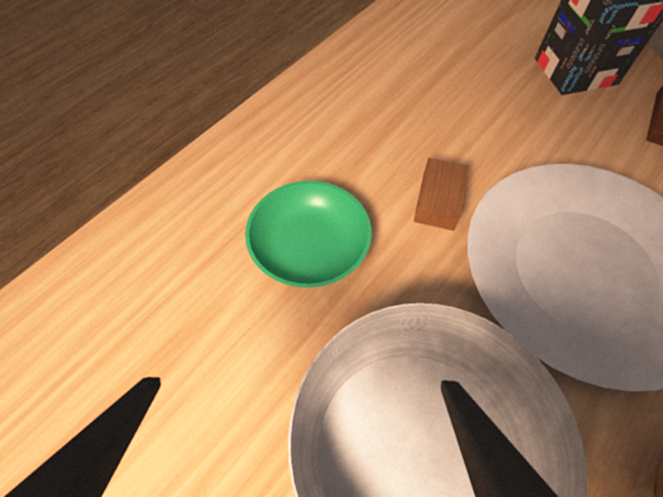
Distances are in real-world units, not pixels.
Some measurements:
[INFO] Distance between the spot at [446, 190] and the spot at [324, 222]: 98 mm
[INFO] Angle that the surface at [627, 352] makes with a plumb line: 70°
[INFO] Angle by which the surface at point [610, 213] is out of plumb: 67°
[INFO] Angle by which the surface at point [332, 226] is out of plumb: 86°
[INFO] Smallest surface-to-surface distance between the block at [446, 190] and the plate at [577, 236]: 8 mm
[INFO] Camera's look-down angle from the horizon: 60°
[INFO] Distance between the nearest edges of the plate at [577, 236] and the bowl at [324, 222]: 71 mm
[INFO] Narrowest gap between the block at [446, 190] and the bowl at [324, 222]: 39 mm
